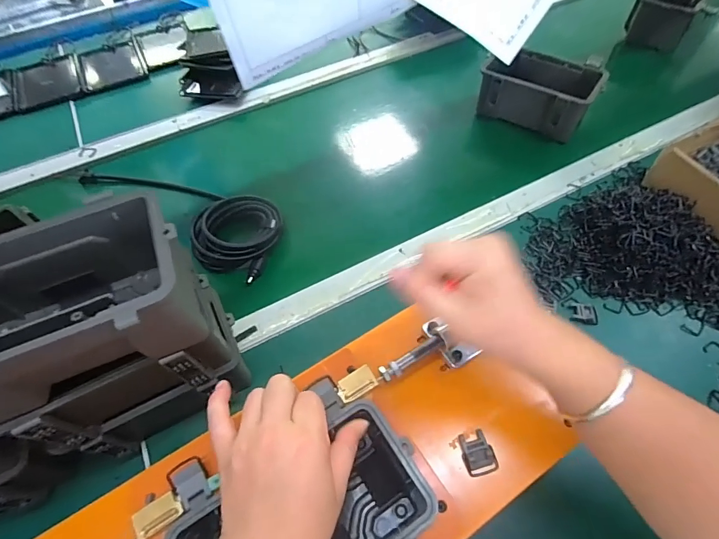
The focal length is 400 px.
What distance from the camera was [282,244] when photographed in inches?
35.00

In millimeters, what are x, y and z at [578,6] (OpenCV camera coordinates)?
(491, -588, 901)

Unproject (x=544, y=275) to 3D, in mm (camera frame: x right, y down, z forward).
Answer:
(234, 7, 508)

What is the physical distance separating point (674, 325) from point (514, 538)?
30.1 centimetres

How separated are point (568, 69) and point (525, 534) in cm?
64.5

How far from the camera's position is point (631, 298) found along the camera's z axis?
1.592ft

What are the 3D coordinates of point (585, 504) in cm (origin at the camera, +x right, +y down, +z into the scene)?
(20.8, 21.6, 37.1)

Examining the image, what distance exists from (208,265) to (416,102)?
1.731 ft

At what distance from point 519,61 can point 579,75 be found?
0.322 feet

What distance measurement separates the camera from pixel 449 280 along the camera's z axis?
26.1 cm

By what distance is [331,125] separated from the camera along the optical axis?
0.834 meters

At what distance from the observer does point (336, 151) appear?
0.861 meters

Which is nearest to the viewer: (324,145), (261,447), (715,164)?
(261,447)

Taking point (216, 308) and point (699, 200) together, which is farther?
point (699, 200)

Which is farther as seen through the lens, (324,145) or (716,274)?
(324,145)

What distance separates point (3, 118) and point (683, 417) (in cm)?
107.8

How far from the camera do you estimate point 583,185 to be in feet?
1.925

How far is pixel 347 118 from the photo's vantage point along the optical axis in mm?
834

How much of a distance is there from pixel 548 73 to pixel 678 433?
58.8 centimetres

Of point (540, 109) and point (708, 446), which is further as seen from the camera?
point (540, 109)

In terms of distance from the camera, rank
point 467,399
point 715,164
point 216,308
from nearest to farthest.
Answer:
1. point 467,399
2. point 216,308
3. point 715,164

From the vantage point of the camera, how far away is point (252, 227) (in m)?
0.547

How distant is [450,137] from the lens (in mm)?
812
